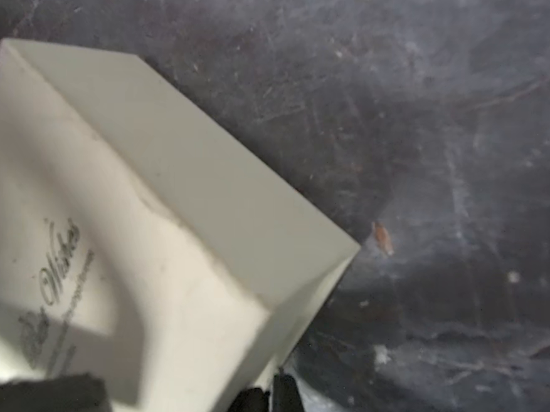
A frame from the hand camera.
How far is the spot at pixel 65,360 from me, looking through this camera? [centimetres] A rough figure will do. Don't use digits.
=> Ten centimetres
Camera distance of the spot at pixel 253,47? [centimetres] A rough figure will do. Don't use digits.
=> Ten centimetres
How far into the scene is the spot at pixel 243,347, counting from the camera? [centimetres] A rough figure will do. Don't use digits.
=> Seven centimetres
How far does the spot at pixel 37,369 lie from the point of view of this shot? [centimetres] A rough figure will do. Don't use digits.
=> Ten centimetres
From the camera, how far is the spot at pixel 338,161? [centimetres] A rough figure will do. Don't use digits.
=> Nine centimetres
